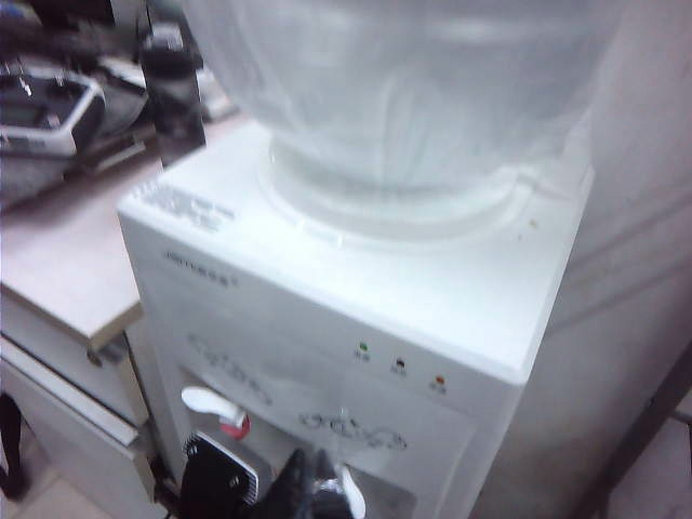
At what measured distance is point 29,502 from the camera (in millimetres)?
1079

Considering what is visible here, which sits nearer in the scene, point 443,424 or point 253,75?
point 253,75

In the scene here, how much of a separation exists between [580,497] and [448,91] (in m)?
0.712

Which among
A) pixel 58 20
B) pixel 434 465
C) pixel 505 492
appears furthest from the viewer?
pixel 58 20

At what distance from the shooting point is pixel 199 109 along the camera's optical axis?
740 mm

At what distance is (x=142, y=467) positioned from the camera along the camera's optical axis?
689mm

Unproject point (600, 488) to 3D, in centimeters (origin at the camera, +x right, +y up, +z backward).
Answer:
(33.5, -31.1, -66.5)

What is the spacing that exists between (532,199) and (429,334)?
0.170 m

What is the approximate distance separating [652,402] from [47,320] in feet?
2.277

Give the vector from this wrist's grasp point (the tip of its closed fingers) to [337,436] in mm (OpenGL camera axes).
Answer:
(-1, -91, -259)

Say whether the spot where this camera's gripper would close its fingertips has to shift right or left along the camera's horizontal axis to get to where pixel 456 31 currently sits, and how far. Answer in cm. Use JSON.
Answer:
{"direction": "right", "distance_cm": 5.5}

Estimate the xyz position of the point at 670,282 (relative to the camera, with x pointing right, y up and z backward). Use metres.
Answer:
(0.316, -0.025, -0.490)

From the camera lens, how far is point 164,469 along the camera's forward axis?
0.737 meters

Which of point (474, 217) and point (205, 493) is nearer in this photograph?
point (474, 217)

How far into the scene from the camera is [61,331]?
557 mm

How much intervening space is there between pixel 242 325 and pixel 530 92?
9.09 inches

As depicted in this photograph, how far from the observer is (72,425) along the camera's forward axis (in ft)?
2.387

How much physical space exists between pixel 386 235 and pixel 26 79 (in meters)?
0.655

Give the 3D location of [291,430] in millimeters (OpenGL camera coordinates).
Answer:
(-47, -133, -380)

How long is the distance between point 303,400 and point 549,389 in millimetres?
418

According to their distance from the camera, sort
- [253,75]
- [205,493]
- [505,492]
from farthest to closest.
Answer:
[505,492] > [205,493] > [253,75]

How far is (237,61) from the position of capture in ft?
0.899

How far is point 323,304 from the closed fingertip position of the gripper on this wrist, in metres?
0.195

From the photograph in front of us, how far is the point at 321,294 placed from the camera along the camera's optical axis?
0.292m

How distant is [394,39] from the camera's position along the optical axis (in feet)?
0.729

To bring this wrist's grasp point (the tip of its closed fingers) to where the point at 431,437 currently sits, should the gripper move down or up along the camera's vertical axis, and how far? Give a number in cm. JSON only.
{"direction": "down", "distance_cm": 7.4}

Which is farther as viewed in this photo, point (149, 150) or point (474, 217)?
point (149, 150)
